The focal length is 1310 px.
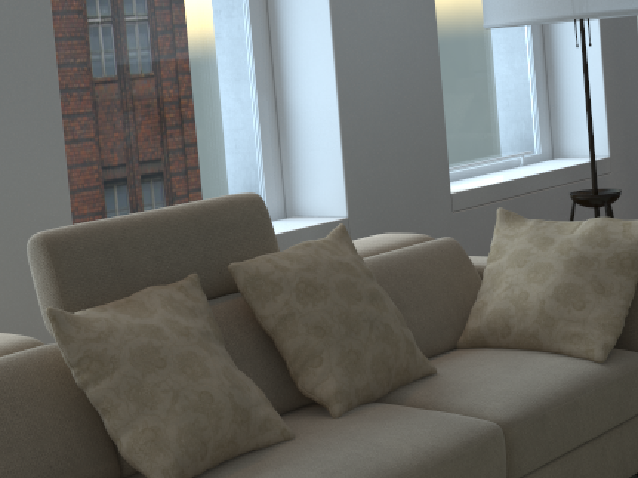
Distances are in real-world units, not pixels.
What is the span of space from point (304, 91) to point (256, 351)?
1.94 meters

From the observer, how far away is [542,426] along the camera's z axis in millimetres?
3439

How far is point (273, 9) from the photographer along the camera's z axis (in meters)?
5.23

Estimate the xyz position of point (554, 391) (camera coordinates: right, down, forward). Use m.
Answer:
(0.62, 0.40, 3.55)

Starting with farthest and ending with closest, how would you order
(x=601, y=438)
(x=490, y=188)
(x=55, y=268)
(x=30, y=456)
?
(x=490, y=188) > (x=601, y=438) > (x=55, y=268) > (x=30, y=456)

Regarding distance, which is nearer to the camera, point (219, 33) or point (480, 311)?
point (480, 311)

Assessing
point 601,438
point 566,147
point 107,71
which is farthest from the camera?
point 566,147

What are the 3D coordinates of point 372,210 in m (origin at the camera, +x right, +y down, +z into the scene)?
(0.21, -0.11, 5.26)

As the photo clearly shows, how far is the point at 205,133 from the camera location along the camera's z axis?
501cm

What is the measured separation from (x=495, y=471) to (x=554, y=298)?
760 mm

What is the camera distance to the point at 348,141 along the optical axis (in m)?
5.14

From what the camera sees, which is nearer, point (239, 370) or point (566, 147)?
point (239, 370)

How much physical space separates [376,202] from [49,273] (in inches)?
90.8

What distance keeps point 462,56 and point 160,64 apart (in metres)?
1.96

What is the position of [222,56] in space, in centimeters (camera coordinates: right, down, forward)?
(-38, -71, 507)

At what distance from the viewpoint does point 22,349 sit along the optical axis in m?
3.12

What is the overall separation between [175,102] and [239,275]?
1.60 m

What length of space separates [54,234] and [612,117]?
4.16 meters

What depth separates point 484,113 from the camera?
6443 millimetres

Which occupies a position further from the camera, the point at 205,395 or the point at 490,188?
the point at 490,188

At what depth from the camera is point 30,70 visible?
3974mm

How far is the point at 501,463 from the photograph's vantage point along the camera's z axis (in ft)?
10.8

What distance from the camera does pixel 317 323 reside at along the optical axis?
3.46m
